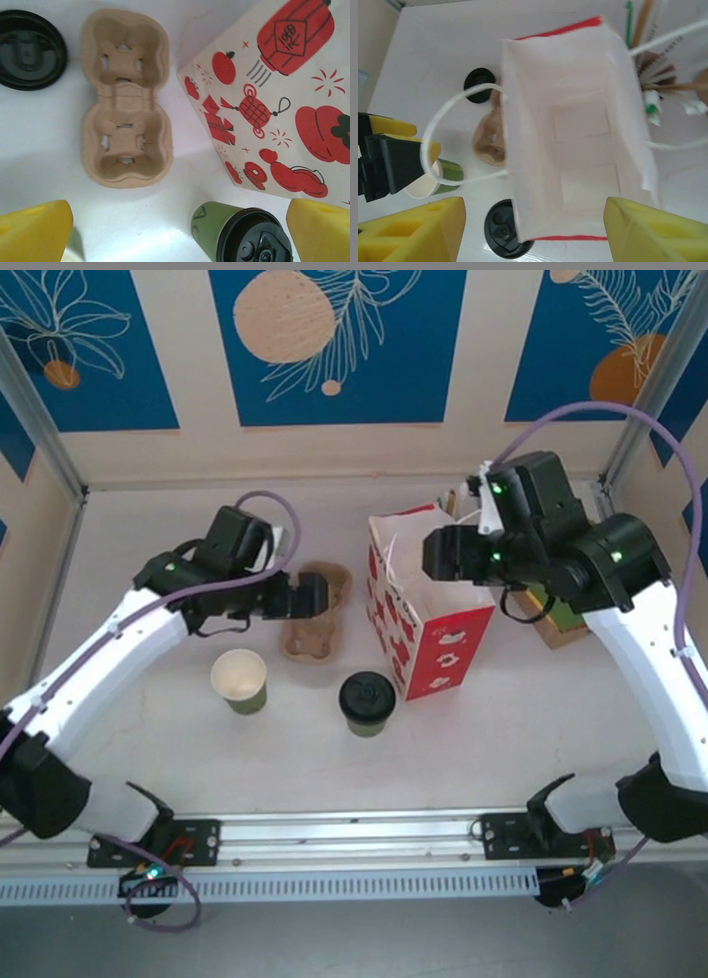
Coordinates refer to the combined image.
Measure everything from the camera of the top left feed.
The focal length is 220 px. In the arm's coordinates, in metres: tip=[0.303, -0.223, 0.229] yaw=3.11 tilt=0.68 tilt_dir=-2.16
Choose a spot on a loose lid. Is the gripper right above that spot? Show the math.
Loose lid: at (30, 49)
Where the gripper would land: (122, 177)
Error right in the image ≈ -0.107 m
Error up in the image ≈ 0.155 m
Image right, in the arm's axes = (cos(yaw), sin(yaw)) = (cos(3.11), sin(3.11)) = (-1.000, 0.032)
Image up, in the arm's axes = (-sin(yaw), cos(yaw)) = (-0.032, -1.000)
Move = error right × image right + error up × image up = -0.107 × (-1.000, 0.032) + 0.155 × (-0.032, -1.000) = (0.102, -0.158) m
Target = tip + move = (0.303, -0.223) + (0.102, -0.158) = (0.405, -0.381) m
Length of the move = √(0.102² + (-0.158)²) = 0.188 m
Lined up (within 0.02 m)? 0.188 ≥ 0.02, so no
